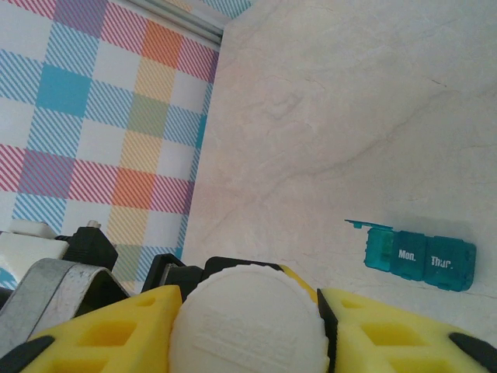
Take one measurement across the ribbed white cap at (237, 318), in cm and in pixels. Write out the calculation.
Physical span: about 3.8 cm
Opposite edges: (175, 318), (321, 318)
Apparent span = 321 - 175 = 146 px
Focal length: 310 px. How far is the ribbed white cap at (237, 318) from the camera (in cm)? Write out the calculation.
Depth = focal length * physical span / apparent span = 310 * 3.8 / 146 = 8.1 cm
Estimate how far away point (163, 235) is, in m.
0.758
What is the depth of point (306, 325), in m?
0.077
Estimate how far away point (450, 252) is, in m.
0.237
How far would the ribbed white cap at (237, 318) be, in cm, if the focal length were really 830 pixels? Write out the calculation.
Depth = focal length * physical span / apparent span = 830 * 3.8 / 146 = 21.6 cm
